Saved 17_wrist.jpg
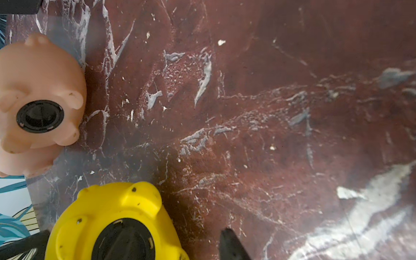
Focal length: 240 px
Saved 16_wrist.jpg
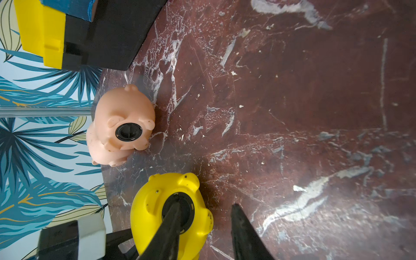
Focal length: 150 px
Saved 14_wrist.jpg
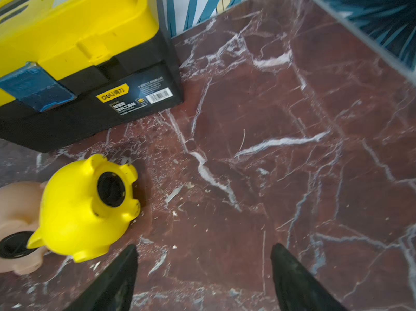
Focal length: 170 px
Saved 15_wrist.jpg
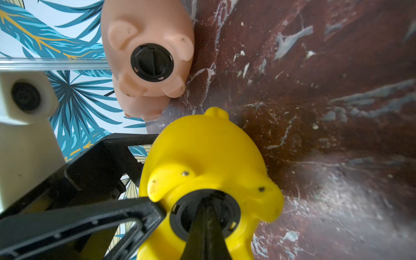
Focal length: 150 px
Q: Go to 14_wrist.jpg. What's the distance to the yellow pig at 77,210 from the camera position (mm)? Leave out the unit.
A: 187
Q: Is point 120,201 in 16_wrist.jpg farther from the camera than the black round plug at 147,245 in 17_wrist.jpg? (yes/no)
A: yes
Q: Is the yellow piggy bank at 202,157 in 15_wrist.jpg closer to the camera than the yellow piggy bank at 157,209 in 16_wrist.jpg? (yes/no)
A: yes
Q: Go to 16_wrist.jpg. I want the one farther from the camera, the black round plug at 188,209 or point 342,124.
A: black round plug at 188,209
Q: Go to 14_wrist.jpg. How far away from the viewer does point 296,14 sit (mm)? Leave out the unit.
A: 339
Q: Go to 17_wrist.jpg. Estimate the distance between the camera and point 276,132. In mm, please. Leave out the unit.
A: 148
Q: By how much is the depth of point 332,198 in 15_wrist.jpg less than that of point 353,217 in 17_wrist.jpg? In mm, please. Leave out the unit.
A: 42
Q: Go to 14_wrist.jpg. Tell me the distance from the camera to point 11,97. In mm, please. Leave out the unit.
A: 225
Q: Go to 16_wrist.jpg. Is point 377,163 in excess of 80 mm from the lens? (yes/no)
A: yes
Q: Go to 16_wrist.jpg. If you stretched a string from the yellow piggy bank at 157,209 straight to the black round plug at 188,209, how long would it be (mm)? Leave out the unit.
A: 36
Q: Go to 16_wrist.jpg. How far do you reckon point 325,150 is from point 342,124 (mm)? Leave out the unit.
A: 24
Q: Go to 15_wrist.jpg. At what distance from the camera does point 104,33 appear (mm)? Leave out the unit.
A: 144
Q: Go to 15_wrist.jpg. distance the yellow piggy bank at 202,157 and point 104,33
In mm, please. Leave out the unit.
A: 154
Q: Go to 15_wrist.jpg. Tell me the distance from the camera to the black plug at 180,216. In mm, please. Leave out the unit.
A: 88
